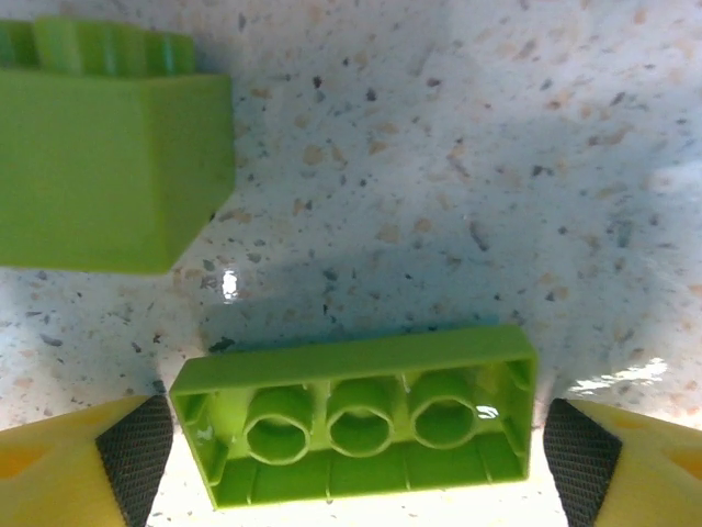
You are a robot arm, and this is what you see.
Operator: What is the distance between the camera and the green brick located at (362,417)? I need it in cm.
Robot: Approximately 8.4 centimeters.
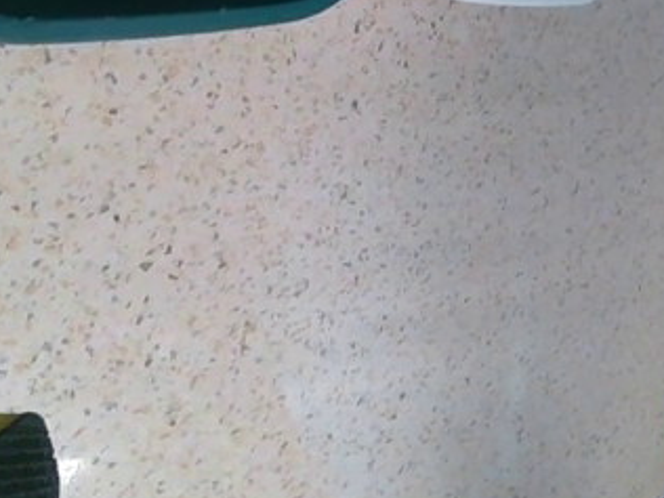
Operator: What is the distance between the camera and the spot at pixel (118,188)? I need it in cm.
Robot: Approximately 27.3 centimeters.
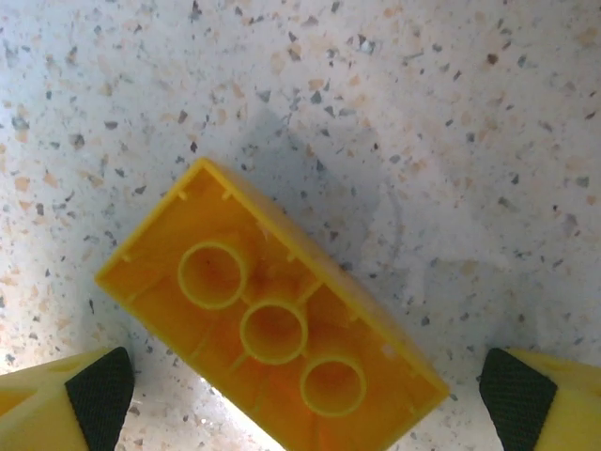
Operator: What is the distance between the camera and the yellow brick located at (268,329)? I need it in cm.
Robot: Approximately 7.5 centimeters.
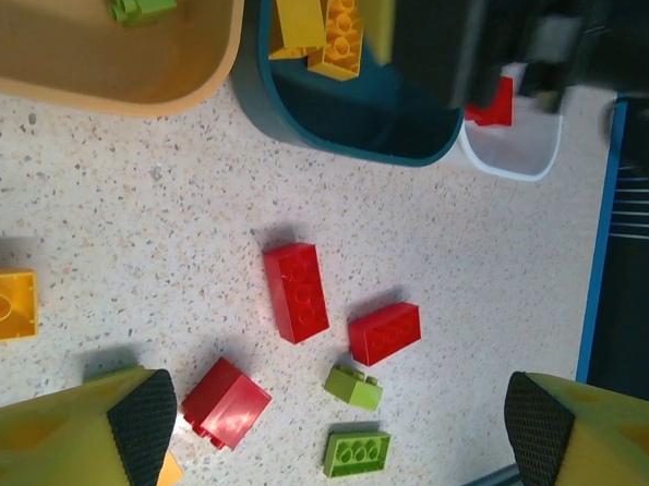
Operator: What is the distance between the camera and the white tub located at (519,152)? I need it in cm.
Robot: Approximately 41.5 centimeters.
